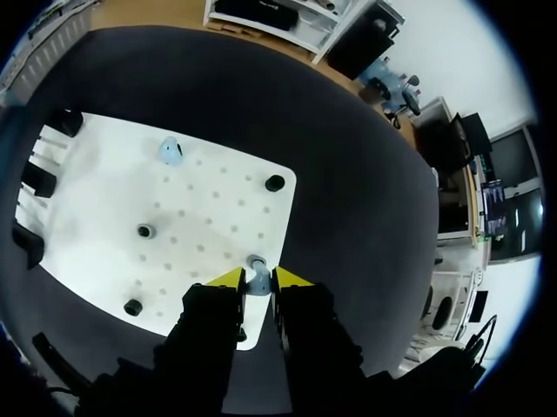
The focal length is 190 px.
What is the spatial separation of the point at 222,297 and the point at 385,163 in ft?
0.852

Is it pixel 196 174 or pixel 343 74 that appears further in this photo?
pixel 343 74

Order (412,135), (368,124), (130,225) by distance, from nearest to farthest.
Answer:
1. (130,225)
2. (368,124)
3. (412,135)

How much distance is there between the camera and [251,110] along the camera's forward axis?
6.38 inches

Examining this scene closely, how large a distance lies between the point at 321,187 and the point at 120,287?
198 millimetres

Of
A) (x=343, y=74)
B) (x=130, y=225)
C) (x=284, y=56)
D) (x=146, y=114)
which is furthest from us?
(x=343, y=74)

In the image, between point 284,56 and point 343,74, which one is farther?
point 343,74

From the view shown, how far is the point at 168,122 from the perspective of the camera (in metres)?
0.134

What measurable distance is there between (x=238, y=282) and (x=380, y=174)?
222 millimetres

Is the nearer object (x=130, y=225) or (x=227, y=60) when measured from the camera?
(x=130, y=225)

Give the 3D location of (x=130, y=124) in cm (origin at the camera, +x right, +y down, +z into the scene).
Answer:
(-11.7, -6.8, 11.7)

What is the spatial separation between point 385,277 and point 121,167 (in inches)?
12.06

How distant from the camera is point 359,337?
16.2 centimetres

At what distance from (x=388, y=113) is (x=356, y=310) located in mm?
2157

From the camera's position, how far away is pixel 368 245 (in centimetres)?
18.3

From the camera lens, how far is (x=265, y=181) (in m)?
0.148

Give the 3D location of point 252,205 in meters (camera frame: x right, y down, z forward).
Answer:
(-0.010, 0.002, 0.141)

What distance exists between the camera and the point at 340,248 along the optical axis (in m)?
0.168

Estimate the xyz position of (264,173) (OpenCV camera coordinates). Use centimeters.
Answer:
(-0.2, -2.4, 14.9)

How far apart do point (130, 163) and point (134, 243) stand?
0.062 metres

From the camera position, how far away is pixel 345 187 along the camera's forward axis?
0.183 metres

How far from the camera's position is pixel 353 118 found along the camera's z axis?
0.212m

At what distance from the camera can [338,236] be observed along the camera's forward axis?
0.557 feet
